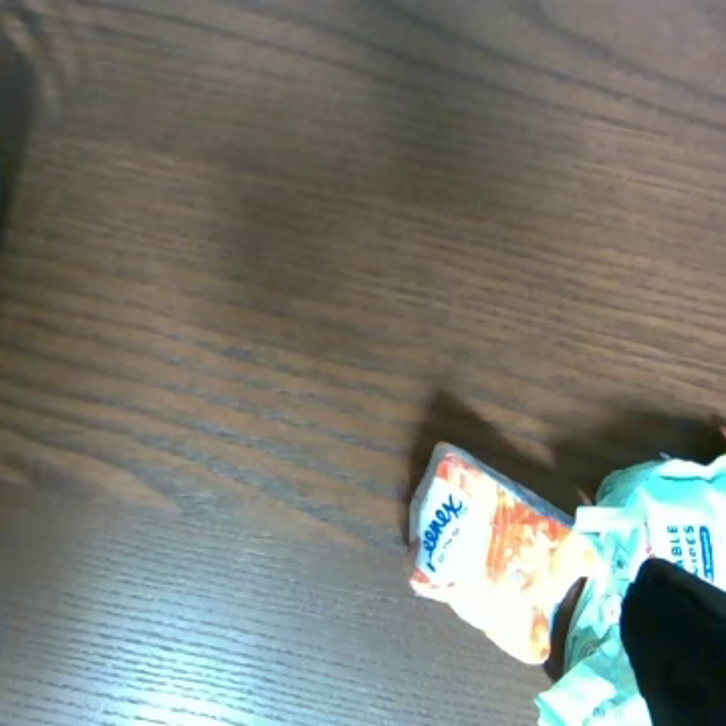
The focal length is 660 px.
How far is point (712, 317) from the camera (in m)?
0.27
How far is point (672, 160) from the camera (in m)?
0.27
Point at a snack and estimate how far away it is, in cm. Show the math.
Pixel: (497, 547)
Edge pixels: (411, 507), (561, 598)
Size in pixels = √((561 - 411)² + (598 - 507)²) = 175 px
Physical size ≈ 5.7 cm
Depth = focal length · physical size / size in pixels = 660 · 5.7 / 175 = 21.5 cm
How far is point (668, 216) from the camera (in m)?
0.27
